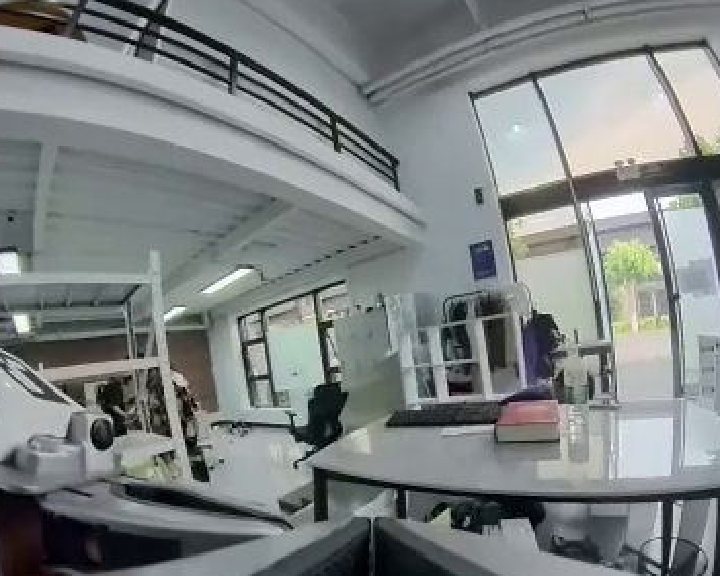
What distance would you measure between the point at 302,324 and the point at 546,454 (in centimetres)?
523.2

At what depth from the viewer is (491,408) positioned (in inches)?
40.63

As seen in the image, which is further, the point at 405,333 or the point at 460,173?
the point at 460,173

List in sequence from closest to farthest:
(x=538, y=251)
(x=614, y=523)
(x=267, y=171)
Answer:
(x=614, y=523), (x=267, y=171), (x=538, y=251)

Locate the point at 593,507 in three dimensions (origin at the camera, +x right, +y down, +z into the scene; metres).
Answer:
(1.299, 1.120, 1.155)

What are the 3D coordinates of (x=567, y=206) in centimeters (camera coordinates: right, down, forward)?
(258.5, -115.0, 358.1)

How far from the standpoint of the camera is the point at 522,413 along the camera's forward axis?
816 millimetres

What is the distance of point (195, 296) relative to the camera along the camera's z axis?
505.9 centimetres

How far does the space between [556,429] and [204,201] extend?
3.309 m

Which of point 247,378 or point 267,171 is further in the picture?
point 247,378

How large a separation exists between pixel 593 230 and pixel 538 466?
3939 millimetres

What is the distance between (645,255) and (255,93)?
4.478 m

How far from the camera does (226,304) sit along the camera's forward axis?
6050 mm

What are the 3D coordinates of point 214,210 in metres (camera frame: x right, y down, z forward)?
(-1.497, -0.853, 3.146)

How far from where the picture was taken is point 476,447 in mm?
735

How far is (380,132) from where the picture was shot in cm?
476.5

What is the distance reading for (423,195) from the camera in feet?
14.690

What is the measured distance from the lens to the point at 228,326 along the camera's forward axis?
19.561 feet

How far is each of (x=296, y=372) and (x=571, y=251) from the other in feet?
15.772

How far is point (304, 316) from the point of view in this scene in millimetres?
5665

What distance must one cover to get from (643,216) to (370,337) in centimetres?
382.9

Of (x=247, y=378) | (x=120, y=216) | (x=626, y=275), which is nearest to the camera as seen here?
(x=120, y=216)

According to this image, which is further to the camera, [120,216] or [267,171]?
[120,216]
